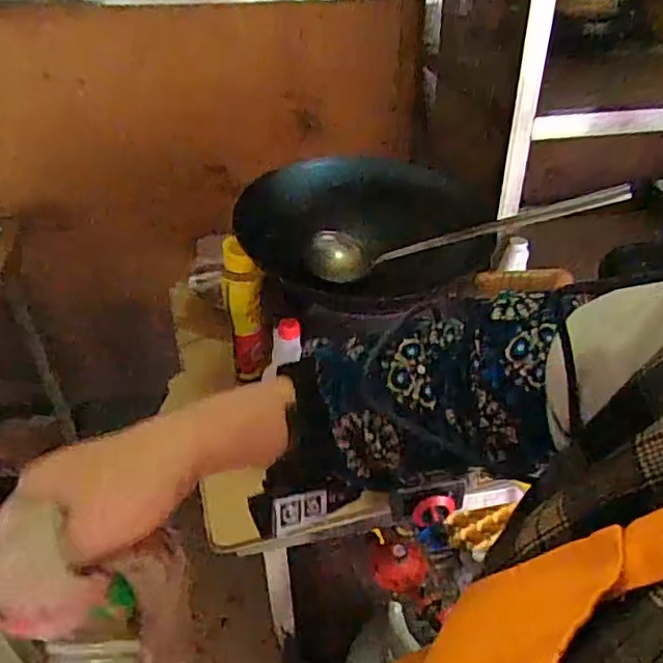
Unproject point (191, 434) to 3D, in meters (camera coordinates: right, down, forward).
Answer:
(-0.081, 0.060, 0.368)

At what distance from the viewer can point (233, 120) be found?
1384 millimetres

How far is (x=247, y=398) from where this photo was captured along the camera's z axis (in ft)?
1.24

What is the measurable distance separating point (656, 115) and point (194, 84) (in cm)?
85.8

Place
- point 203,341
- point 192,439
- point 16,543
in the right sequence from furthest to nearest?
point 203,341 > point 192,439 > point 16,543

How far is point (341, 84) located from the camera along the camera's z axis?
4.526ft

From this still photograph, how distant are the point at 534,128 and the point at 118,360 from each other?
44.68 inches

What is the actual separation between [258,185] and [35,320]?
2.626 ft

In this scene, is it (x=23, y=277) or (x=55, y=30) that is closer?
(x=55, y=30)

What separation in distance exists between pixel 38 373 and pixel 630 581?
1543 millimetres

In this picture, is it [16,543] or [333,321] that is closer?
[16,543]

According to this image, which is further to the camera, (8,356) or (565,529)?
(8,356)

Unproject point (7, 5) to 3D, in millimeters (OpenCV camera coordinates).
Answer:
(-571, -574, 1203)

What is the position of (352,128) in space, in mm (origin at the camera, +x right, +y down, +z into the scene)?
(50, -463, 1481)

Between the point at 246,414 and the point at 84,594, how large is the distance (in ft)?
0.41

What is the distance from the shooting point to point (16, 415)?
1605mm

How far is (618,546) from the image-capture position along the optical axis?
217 mm

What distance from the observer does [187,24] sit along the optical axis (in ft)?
3.94

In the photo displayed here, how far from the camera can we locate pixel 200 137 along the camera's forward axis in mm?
1414

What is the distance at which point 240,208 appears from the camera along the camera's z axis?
3.206 ft

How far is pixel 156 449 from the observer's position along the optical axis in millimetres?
360

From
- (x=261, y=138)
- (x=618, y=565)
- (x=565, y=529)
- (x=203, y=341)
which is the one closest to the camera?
(x=618, y=565)

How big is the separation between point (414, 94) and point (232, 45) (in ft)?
1.45
